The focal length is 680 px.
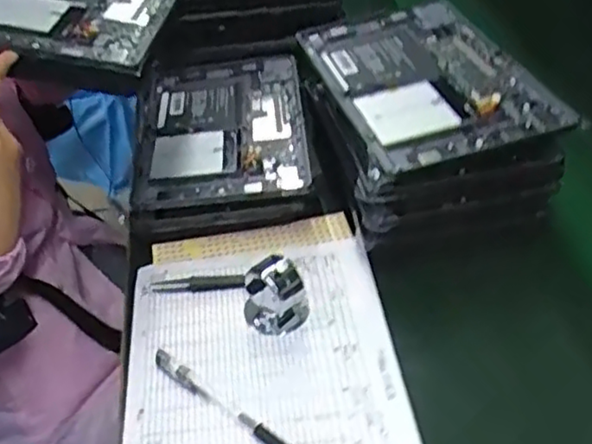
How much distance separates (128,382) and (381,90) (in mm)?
344

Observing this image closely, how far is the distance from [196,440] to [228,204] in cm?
22.4

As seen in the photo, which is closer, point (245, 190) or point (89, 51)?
point (89, 51)

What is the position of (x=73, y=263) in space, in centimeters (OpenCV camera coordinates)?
(-26.4, 4.9, 78.7)

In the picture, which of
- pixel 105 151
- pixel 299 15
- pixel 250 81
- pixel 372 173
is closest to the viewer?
pixel 372 173

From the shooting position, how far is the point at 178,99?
741 mm

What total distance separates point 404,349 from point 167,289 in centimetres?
21.2

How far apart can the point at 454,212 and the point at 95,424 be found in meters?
0.434

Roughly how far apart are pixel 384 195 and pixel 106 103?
71.1 centimetres

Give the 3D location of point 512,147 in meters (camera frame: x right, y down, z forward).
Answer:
(0.175, -0.060, 0.565)

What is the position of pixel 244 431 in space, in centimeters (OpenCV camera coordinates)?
(-3.8, 15.2, 49.0)

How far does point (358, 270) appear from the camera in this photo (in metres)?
0.604

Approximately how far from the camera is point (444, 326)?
57.0cm

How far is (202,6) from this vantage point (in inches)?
30.31

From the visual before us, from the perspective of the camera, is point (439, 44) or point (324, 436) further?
point (439, 44)

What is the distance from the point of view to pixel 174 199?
0.619 m

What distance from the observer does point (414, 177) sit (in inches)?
22.14

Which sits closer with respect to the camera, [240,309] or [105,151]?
[240,309]

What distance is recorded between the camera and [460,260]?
60.2 centimetres

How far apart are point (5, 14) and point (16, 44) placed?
6.6 cm

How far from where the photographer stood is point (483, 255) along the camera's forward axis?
60.5 cm

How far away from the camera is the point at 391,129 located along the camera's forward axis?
1.922 feet

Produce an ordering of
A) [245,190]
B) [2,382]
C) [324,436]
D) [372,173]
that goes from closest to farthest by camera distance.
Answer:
1. [324,436]
2. [372,173]
3. [245,190]
4. [2,382]
